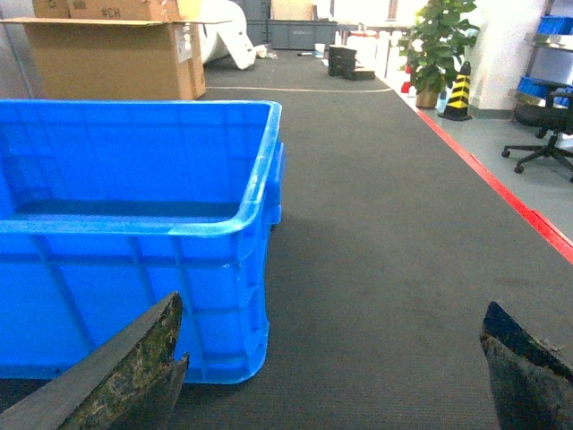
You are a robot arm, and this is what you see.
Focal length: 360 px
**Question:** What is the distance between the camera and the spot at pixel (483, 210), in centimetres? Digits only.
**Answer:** 58.3

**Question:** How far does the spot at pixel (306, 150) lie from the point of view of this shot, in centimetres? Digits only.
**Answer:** 82.7

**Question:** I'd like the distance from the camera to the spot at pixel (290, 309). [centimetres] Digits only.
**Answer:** 38.4

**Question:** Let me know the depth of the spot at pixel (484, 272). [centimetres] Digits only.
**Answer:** 44.2

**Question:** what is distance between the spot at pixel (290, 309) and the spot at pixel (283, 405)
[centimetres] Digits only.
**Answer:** 10.8

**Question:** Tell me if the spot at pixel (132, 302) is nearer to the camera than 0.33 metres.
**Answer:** yep

